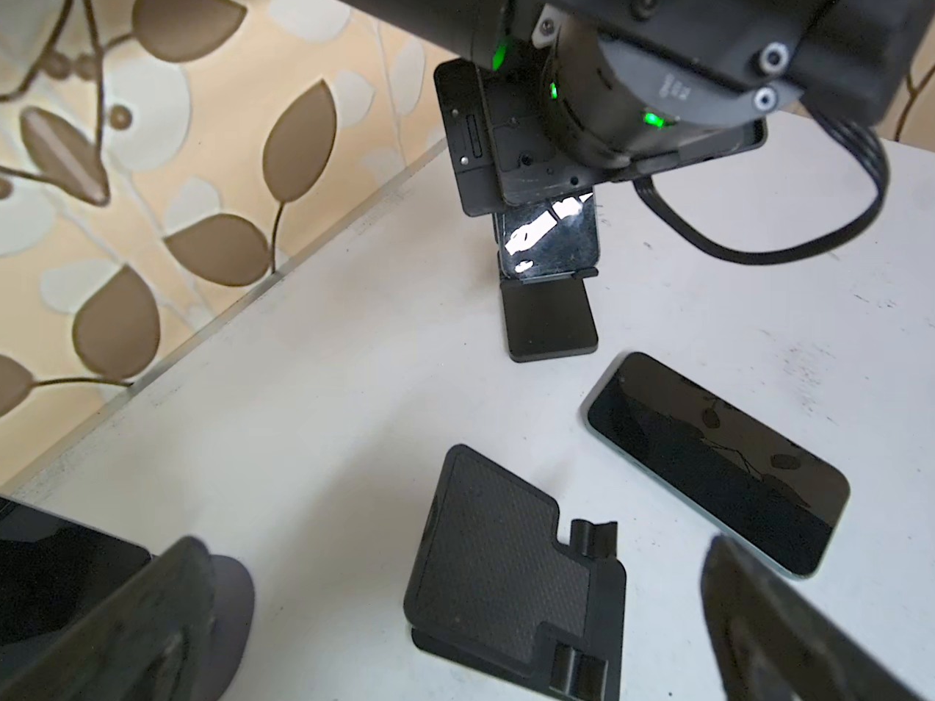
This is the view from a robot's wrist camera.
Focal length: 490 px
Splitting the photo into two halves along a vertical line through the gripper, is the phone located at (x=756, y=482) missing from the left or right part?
left

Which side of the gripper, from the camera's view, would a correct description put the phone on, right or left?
right

